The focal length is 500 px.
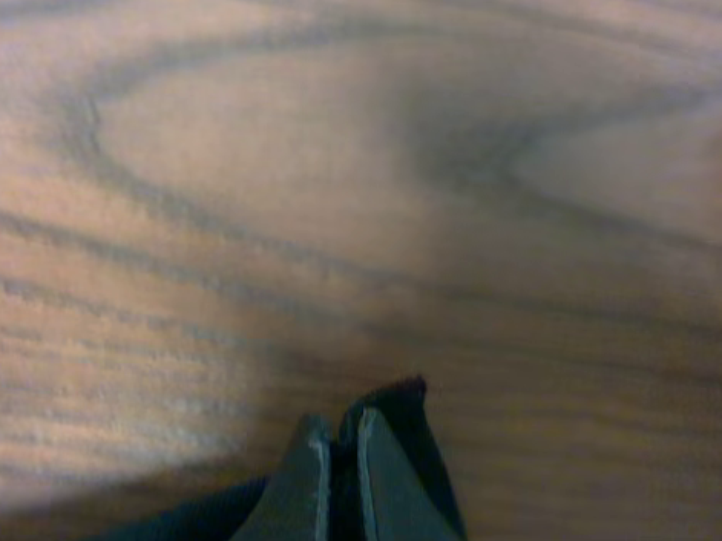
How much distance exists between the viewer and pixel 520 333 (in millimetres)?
117

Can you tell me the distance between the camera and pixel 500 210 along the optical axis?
126 millimetres

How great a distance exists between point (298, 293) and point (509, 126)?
72 millimetres

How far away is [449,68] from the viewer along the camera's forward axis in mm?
138

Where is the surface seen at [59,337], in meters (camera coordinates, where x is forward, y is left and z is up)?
(0.111, 0.070, -0.016)

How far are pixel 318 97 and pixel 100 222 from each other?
0.07 metres

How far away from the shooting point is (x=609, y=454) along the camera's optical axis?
0.362ft

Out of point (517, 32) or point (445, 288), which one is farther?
point (517, 32)

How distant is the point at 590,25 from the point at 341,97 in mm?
77

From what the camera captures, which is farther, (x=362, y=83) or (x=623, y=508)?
(x=362, y=83)

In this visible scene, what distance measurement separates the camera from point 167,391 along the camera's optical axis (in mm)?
109

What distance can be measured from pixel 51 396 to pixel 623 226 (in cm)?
14.1

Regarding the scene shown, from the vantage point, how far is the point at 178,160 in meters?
0.13

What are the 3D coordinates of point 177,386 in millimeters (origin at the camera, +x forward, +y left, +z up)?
(109, 41, -26)

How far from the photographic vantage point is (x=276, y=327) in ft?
0.38

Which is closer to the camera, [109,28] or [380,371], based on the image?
[380,371]

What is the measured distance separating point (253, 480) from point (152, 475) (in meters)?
0.02

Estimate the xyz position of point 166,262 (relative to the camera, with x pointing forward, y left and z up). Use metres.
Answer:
(0.118, 0.047, 0.002)

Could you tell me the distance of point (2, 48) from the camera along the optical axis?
0.13 m

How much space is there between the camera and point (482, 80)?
5.43 inches

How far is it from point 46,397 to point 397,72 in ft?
0.39
